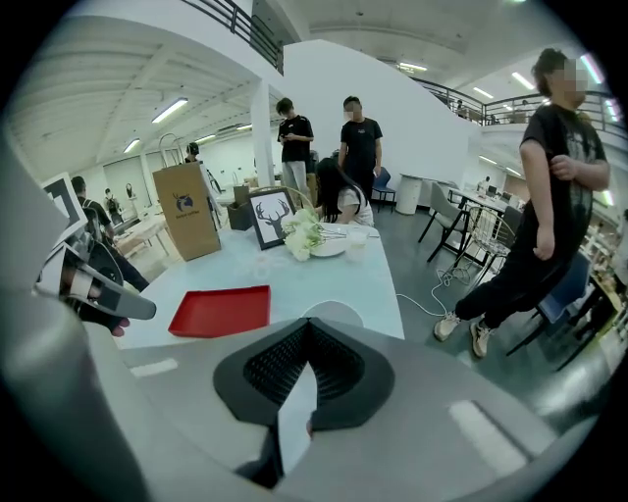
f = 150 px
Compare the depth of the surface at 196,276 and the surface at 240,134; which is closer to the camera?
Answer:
the surface at 196,276
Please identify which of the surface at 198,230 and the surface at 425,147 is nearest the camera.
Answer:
the surface at 198,230
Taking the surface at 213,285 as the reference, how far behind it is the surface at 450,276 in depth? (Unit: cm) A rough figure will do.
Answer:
82 centimetres
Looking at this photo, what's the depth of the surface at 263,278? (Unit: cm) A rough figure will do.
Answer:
33 centimetres
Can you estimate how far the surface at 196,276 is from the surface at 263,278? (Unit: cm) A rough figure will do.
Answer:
20 centimetres
